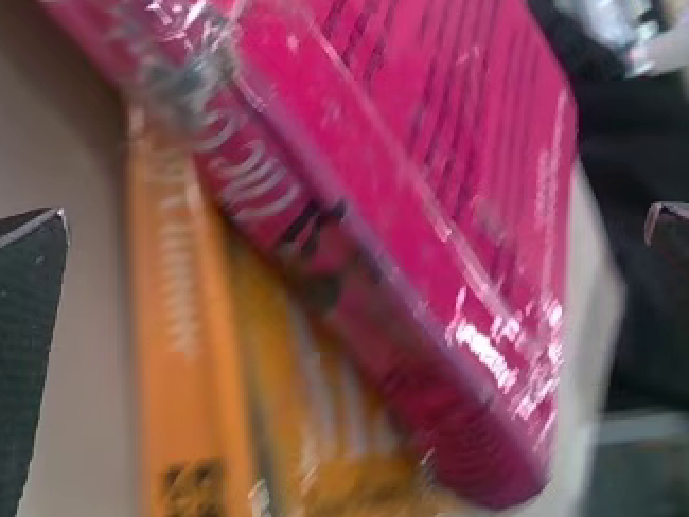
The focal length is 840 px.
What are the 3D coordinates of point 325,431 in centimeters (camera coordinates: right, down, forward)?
(-0.4, 3.7, 18.5)

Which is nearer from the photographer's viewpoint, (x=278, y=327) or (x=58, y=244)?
(x=58, y=244)

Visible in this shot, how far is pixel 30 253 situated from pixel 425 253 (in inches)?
4.35

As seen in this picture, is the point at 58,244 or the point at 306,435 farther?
the point at 306,435

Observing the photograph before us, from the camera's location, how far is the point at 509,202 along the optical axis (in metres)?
0.24

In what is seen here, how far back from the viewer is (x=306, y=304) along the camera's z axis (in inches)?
7.40

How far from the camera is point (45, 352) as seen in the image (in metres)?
0.09

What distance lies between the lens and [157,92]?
0.464 feet

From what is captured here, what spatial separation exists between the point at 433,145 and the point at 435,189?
0.039 feet

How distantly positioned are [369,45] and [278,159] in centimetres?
4.9

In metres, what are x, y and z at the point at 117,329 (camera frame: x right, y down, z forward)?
(-0.045, 0.014, 0.163)

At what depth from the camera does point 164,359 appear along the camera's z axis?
16.7 centimetres

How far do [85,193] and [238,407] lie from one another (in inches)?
2.01

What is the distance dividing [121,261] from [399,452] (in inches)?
3.60

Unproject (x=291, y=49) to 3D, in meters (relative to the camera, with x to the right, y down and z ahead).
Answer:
(-0.010, -0.039, 0.153)

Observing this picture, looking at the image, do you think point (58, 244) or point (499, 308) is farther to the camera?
point (499, 308)

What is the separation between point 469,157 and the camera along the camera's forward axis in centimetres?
22.3

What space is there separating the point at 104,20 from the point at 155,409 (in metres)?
0.08

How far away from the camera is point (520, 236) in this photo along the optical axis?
243mm

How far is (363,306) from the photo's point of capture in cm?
17.5

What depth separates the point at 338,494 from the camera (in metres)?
0.18
